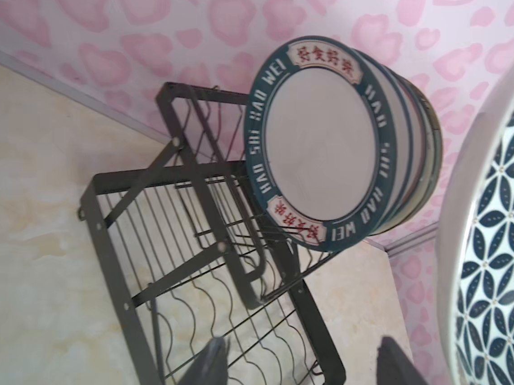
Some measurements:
how far from the teal-lettered plate at (320, 141) are the gripper tips right now
(a) 62.4 cm (b) 23.2 cm (c) 102.3 cm (d) 38.1 cm

b

